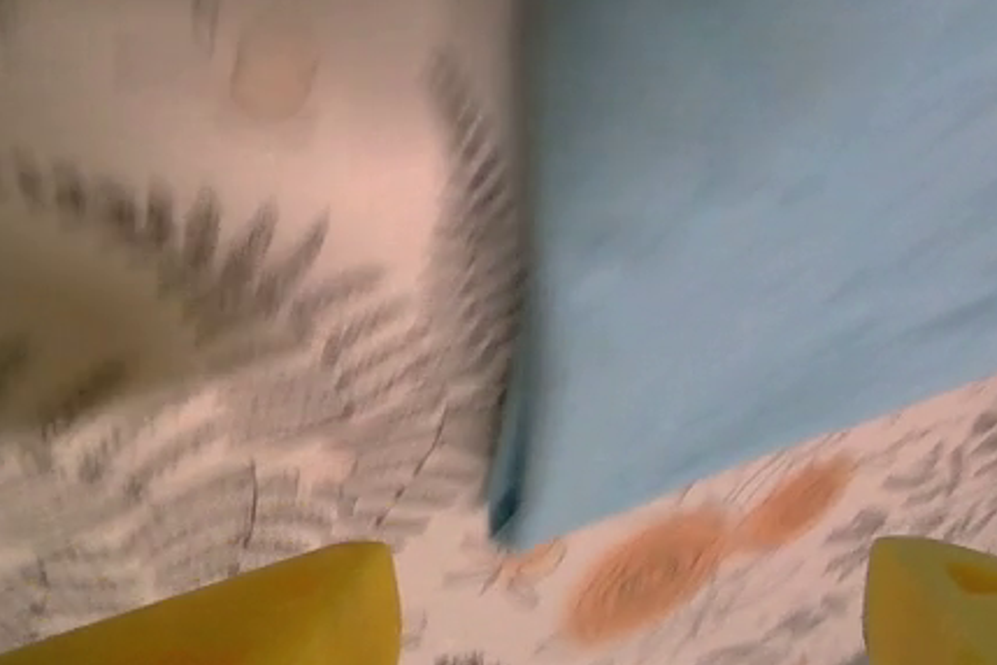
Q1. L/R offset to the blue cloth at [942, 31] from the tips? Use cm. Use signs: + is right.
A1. +4.3

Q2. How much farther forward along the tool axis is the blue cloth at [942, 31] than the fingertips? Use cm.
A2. 5.6

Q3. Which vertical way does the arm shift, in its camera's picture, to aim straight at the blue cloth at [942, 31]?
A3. up

